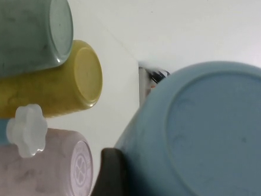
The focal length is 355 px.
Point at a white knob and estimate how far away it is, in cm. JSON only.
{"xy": [27, 131], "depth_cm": 20.7}
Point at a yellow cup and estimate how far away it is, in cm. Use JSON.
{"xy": [43, 87], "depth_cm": 27.6}
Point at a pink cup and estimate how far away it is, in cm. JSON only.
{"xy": [23, 177], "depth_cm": 25.3}
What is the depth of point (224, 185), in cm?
9.8
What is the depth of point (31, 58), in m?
0.236
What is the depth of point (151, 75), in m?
1.125
